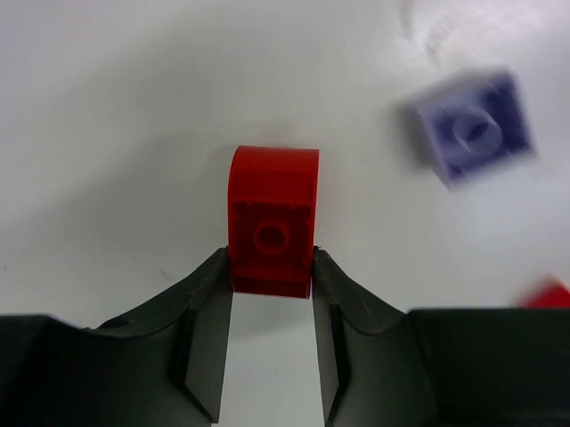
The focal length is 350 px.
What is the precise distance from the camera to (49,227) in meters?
0.182

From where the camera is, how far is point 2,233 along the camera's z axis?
0.187 m

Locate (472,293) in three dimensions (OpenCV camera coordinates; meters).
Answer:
(0.088, 0.038, 0.166)

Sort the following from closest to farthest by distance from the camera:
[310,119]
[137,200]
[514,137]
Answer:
[514,137] → [310,119] → [137,200]

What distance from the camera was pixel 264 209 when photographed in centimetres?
12.6

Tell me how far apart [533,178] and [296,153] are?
100 mm

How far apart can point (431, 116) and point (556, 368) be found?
0.378ft

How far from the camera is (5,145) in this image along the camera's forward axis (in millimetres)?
166

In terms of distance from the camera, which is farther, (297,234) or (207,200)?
(207,200)

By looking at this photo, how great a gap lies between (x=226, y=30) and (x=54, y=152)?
10.1 cm

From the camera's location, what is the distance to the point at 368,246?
0.537 ft

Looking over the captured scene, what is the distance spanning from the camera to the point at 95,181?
0.552 ft

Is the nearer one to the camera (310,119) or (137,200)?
(310,119)

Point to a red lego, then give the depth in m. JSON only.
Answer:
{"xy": [273, 223], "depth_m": 0.126}

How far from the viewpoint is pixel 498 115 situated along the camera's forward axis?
0.120 meters

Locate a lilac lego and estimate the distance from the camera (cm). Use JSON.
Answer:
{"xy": [472, 129], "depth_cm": 12.1}

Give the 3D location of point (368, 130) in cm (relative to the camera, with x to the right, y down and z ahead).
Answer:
(3.3, -3.5, 14.4)

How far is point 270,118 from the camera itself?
147 millimetres

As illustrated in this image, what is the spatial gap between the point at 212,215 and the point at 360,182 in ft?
0.232
